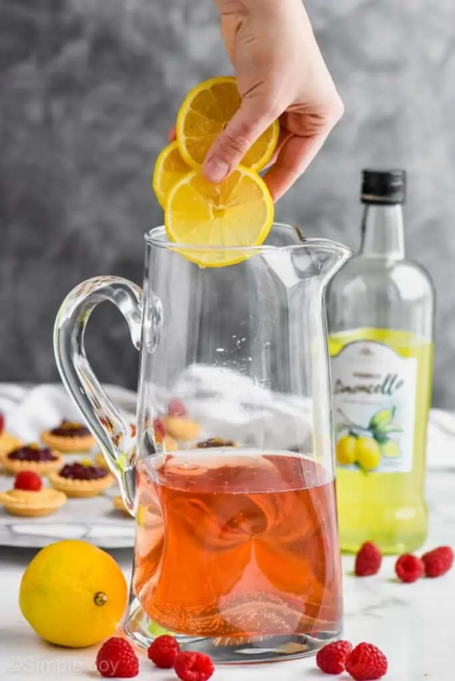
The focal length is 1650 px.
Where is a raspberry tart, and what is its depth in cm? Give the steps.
Position in the image: (81, 480)
Opposite edges: (49, 479), (114, 481)
Span in the image = sqrt((114 - 49)**2 + (481 - 479)**2) = 65 px
True span ~ 5.2 cm
Distance from the camera = focal length * true span / span in the image = 1650 * 5.2 / 65 = 132.0 cm
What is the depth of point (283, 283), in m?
0.965
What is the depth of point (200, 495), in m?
0.951
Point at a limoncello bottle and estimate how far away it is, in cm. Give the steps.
Position in the image: (381, 377)
Opposite edges: (381, 173), (381, 548)
Span in the image = 548 - 173 = 375 px
True span ~ 27.5 cm
Distance from the camera = focal length * true span / span in the image = 1650 * 27.5 / 375 = 121.0 cm
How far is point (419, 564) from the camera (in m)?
1.131
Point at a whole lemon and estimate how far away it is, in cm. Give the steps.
Position in the image: (74, 594)
Opposite edges: (28, 564), (118, 623)
Span in the image = sqrt((118 - 28)**2 + (623 - 564)**2) = 108 px
True span ~ 6.4 cm
Distance from the camera = focal length * true span / span in the image = 1650 * 6.4 / 108 = 97.8 cm
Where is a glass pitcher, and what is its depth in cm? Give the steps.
Position in the image: (222, 445)
Opposite edges: (194, 248), (246, 660)
Span in the image = sqrt((246 - 194)**2 + (660 - 248)**2) = 415 px
True span ~ 24.3 cm
Distance from the camera = focal length * true span / span in the image = 1650 * 24.3 / 415 = 96.6 cm
